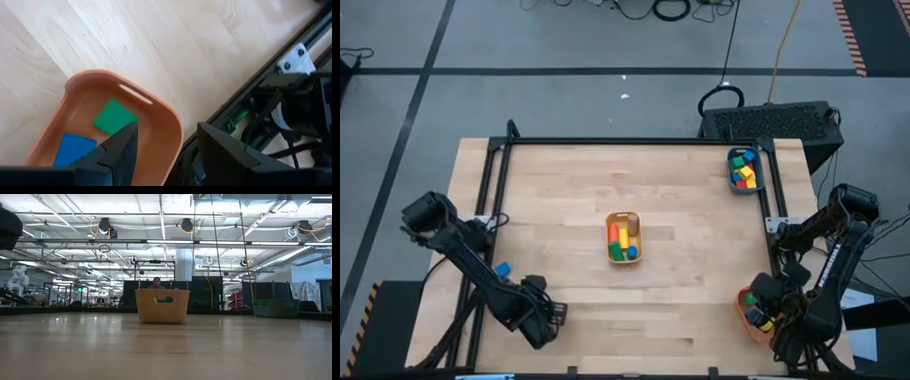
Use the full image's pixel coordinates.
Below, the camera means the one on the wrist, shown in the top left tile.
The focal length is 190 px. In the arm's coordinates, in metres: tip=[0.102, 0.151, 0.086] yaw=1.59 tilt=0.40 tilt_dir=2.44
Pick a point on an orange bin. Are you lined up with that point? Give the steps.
Orange bin: at (162, 121)
Going straight down, the gripper lands at: (136, 108)
Offset right in the picture ~ 0.022 m
Offset up in the picture ~ -0.011 m
Picture right, in the arm's axes = (cos(yaw), sin(yaw)) = (cos(1.59), sin(1.59)) = (-0.019, 1.000)
Picture up, in the arm's axes = (-sin(yaw), cos(yaw)) = (-1.000, -0.019)
Move = offset right * picture right + offset up * picture up = 0.022 * (-0.019, 1.000) + (-0.011) * (-1.000, -0.019) = (0.011, 0.022) m
Goal = tip + move = (0.102, 0.151) + (0.011, 0.022) = (0.113, 0.173) m
Distance to move = sqrt(0.011**2 + 0.022**2) = 0.025 m
Lined up (within 0.02 m)? 0.025 >= 0.02, so no
